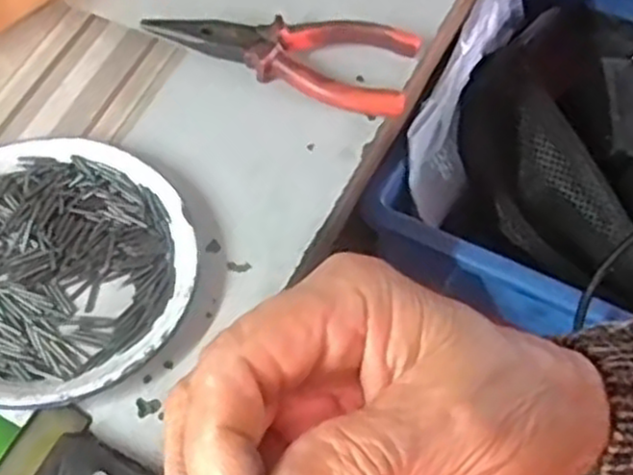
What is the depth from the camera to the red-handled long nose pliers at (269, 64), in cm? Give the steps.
Opposite edges: (141, 22), (404, 93)
Actual size across the line of sight ≈ 14.9 cm
Apparent size = √((404 − 141)² + (93 − 22)²) = 272 px
Focal length ≈ 760 px
Depth = focal length × actual size ÷ apparent size = 760 × 14.9 ÷ 272 = 41.6 cm
